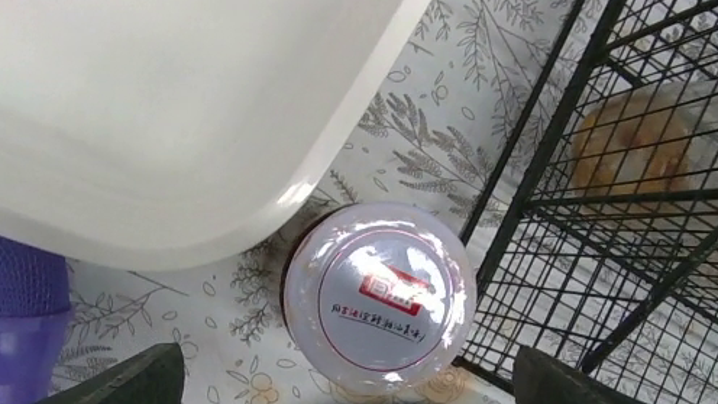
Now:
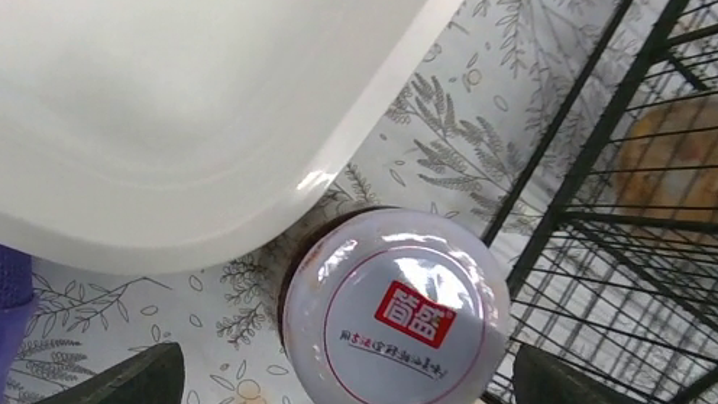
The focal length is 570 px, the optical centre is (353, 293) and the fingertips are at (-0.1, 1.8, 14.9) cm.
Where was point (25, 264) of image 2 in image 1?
[63, 275]
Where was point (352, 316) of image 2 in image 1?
[340, 291]
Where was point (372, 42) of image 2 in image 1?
[344, 69]
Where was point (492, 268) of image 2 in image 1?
[457, 246]
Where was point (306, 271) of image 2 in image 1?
[299, 257]
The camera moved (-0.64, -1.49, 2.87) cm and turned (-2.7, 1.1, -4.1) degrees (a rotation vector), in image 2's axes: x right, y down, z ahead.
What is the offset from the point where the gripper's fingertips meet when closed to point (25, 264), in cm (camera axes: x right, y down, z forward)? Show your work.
In image 1: (63, 275)
Lens distortion: small
Without the rotation = (63, 275) rotated by (2.7, -1.1, 4.1) degrees = (51, 226)
Parallax in y = 226 - 264 = -38 px
Pixels from centre = 226 - 293 = -67 px
Depth = (focal length * move down - pixels from centre * move ahead) / parallax = (570 * (-1.49) - (-67) * 2.87) / (-38) = (-849.3 - (-192.29)) / (-38) = -657.01 / (-38) = 17.3 cm
Right of the camera = (x - centre x) * depth / focal length = (25 - 353) * 17.3 / 570 = -10.0 cm
Down from the camera = (y - centre y) * depth / focal length = (264 - 293) * 17.3 / 570 = -0.9 cm
Offset = (right, down, depth) - fingertips = (-10.0, -0.9, 17.3) - (-0.1, 1.8, 14.9) = (-9.9, -2.7, 2.4) cm
Would closing now pinch that exact spot? no
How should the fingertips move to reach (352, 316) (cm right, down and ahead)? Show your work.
In image 1: (340, 291)
Lens distortion: small
Without the rotation = (340, 291) rotated by (2.7, -1.1, 4.1) degrees = (330, 263)
Parallax in y = 263 - 316 = -53 px
Pixels from centre = 263 - 293 = -30 px
Depth = (focal length * move down - pixels from centre * move ahead) / parallax = (570 * (-1.49) - (-30) * 2.87) / (-53) = (-849.3 - (-86.1)) / (-53) = -763.2 / (-53) = 14.4 cm
Right of the camera = (x - centre x) * depth / focal length = (352 - 353) * 14.4 / 570 = 0.0 cm
Down from the camera = (y - centre y) * depth / focal length = (316 - 293) * 14.4 / 570 = 0.6 cm
Offset = (right, down, depth) - fingertips = (0.0, 0.6, 14.4) - (-0.1, 1.8, 14.9) = (0.1, -1.2, -0.5) cm
Would closing now pinch that exact spot? maybe
